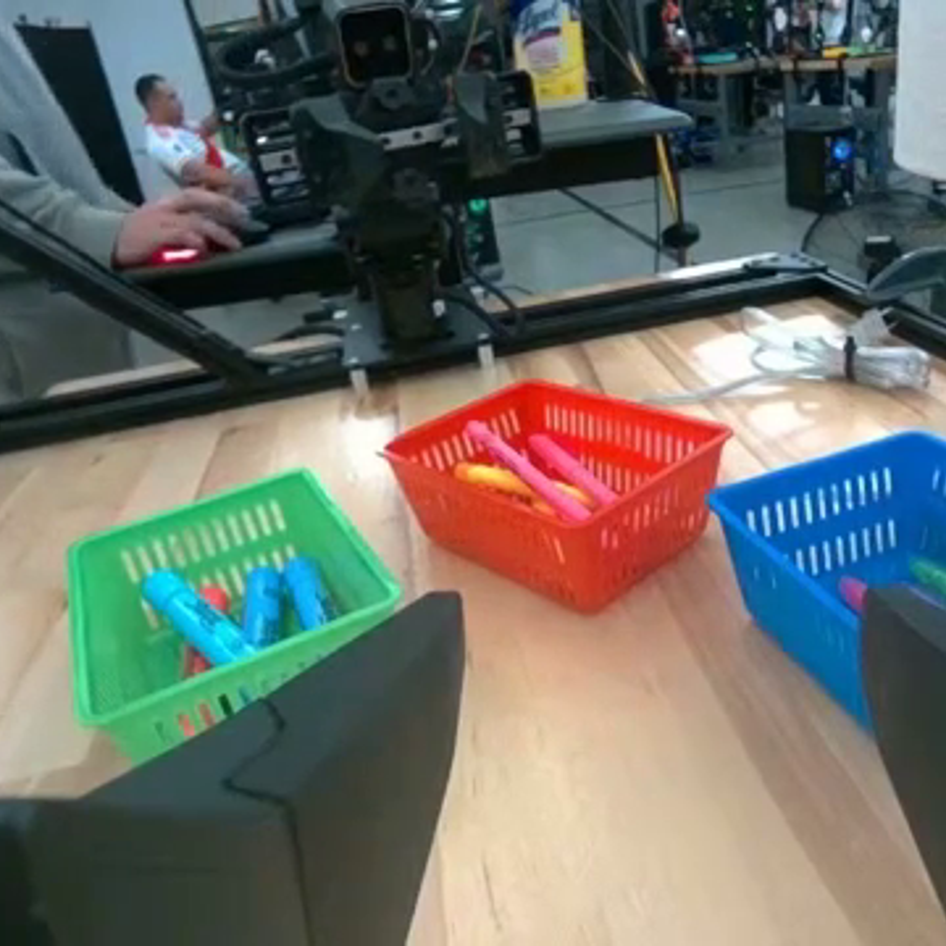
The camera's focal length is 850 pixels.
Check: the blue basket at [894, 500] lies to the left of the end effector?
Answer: no
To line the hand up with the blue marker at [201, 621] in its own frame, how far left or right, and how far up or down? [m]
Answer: 0.176 m left / 0.130 m down
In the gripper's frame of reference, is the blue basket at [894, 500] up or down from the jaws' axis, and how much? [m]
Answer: 0.089 m down
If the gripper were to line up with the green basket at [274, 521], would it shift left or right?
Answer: left
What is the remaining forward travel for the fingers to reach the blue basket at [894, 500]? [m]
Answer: approximately 0.263 m
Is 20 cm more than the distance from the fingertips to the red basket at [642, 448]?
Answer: no
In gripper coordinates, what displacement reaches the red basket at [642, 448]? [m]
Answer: 0.019 m right / 0.089 m down / 0.338 m forward
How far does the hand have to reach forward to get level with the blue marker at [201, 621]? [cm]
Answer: approximately 22.4 cm
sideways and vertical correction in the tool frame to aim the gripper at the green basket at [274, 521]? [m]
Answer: 0.168 m left / 0.115 m down
